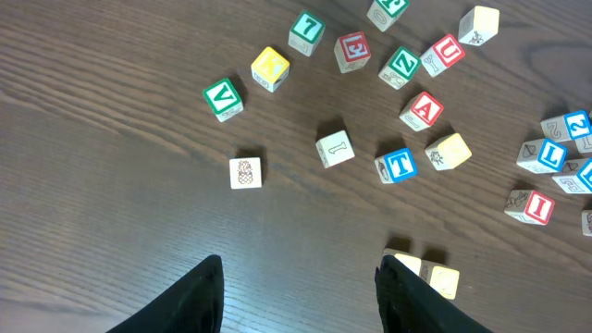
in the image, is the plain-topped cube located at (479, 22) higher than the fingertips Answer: Yep
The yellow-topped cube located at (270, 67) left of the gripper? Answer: Yep
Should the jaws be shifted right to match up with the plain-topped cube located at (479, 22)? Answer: Yep
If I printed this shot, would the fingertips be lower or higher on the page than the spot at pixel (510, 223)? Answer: Lower
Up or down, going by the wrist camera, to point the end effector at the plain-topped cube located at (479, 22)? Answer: Up
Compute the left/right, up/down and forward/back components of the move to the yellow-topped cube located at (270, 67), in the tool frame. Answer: 2.8 cm left, then 2.7 cm up, then 25.5 cm forward
